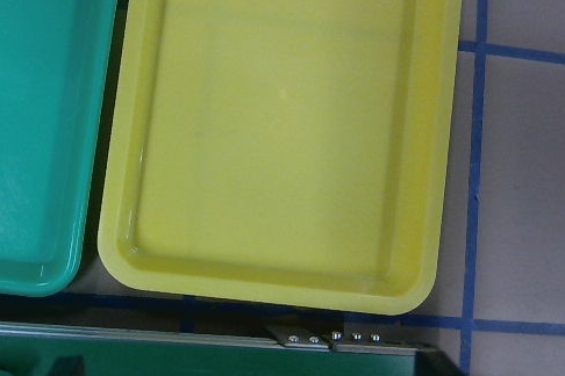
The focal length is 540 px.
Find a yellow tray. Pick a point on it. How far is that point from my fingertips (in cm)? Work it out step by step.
Where the fingertips would meet: at (245, 365), depth ≈ 16.0 cm
Yellow tray: at (277, 164), depth ≈ 44.1 cm
Forward = object depth − fingertip depth = 44.1 − 16.0 = 28.1 cm
Right of the fingertips ≈ 4.6 cm
Down from the fingertips ≈ -6.3 cm
Total distance = √(forward² + right² + down²) = √(28.1² + 4.6² + (-6.3)²) = 29.2 cm
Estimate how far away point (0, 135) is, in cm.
41.6
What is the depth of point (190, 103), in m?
0.434
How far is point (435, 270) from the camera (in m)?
0.422
